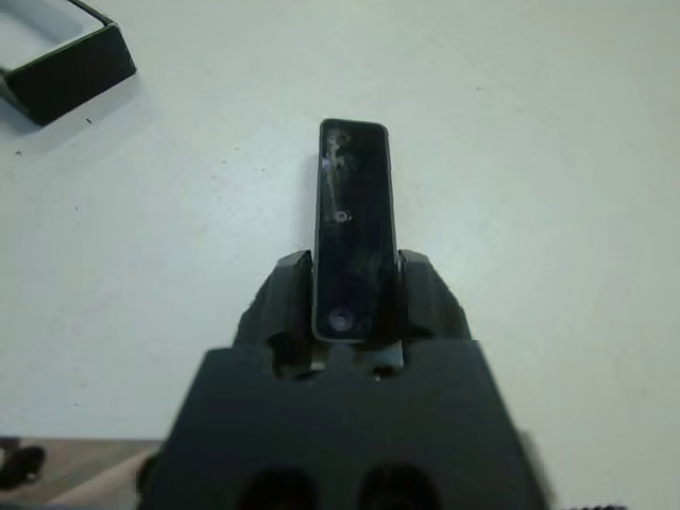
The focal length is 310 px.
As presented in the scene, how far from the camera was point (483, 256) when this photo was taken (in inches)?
5.08

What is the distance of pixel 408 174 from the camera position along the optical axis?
14.1 cm

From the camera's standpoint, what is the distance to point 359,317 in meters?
0.094

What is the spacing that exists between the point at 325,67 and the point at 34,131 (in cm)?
13.1

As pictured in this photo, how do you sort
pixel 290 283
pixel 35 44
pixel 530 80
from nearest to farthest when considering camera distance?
pixel 290 283 → pixel 35 44 → pixel 530 80

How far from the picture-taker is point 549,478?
3.81 inches

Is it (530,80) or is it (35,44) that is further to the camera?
(530,80)

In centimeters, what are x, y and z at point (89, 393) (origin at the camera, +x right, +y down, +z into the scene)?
(-7.5, 3.5, 8.9)

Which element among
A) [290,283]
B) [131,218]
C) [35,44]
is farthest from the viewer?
[35,44]

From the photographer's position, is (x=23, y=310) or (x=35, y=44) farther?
(x=35, y=44)

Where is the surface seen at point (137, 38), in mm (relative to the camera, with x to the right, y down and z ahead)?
(-105, -116, 152)

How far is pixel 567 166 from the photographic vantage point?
16.1cm

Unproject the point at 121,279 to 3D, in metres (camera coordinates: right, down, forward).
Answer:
(-0.076, 0.002, 0.104)

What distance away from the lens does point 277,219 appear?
122 mm

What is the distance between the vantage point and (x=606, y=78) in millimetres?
204

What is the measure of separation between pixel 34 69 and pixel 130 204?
0.062 metres

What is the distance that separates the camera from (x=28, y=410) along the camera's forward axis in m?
0.085

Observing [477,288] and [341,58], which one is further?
[341,58]

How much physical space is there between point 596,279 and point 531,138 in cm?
8.1

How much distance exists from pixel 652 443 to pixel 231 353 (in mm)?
144

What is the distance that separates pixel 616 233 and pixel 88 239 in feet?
0.716

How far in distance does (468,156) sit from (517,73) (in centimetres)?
8.6

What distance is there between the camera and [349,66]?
0.166m
